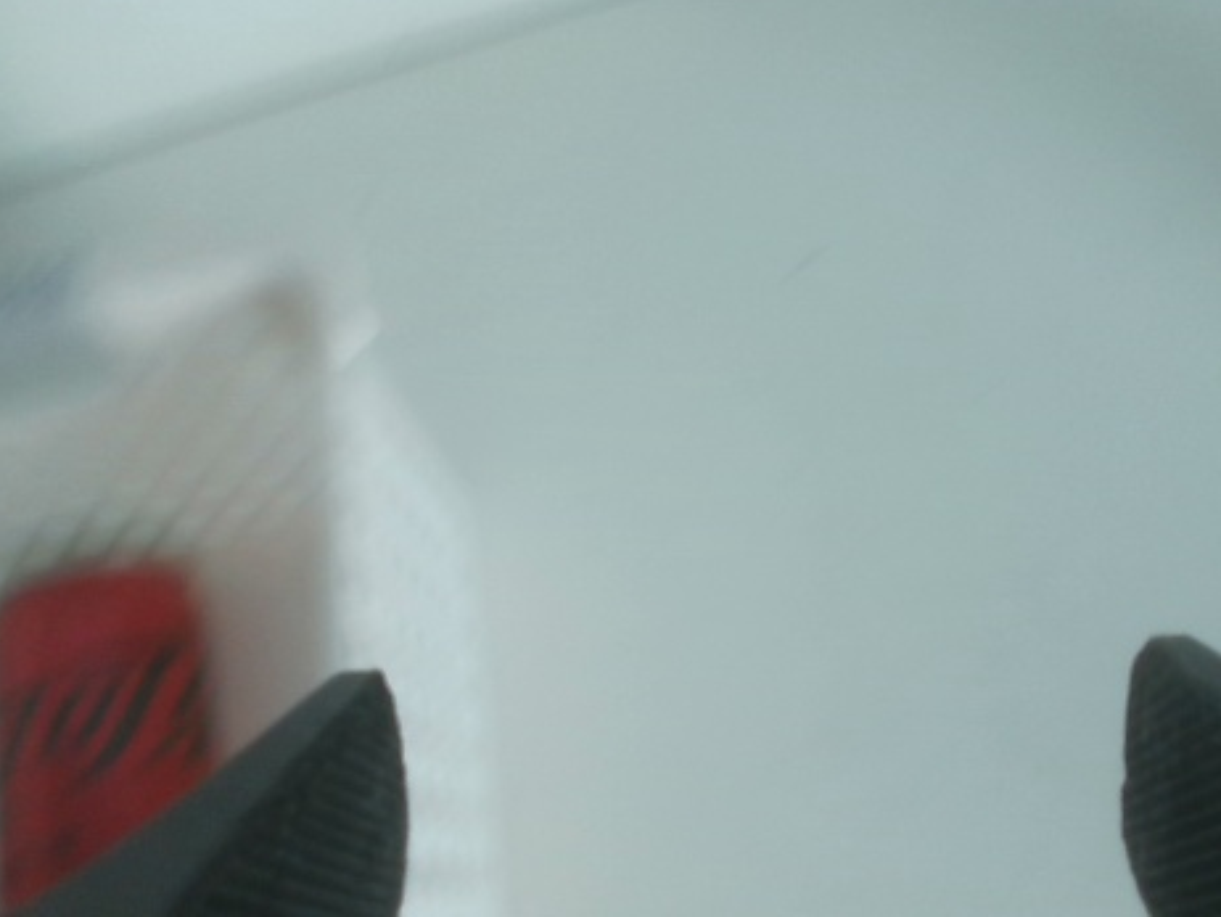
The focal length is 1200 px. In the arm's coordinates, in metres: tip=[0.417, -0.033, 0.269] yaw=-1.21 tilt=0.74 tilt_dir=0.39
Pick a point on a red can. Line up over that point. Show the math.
Red can: at (93, 720)
Spot straight below the gripper: (796, 859)
Offset right in the picture ~ -0.197 m
Offset up in the picture ~ 0.042 m
Picture right, in the arm's axes = (cos(yaw), sin(yaw)) = (cos(-1.21), sin(-1.21)) = (0.353, -0.936)
Picture up, in the arm's axes = (-sin(yaw), cos(yaw)) = (0.936, 0.353)
Move = offset right * picture right + offset up * picture up = -0.197 * (0.353, -0.936) + 0.042 * (0.936, 0.353) = (-0.030, 0.199) m
New position = tip + move = (0.417, -0.033) + (-0.030, 0.199) = (0.387, 0.166) m
Length of the move = sqrt((-0.030)**2 + 0.199**2) = 0.201 m
Already lined up (within 0.02 m)? 0.201 >= 0.02, so no
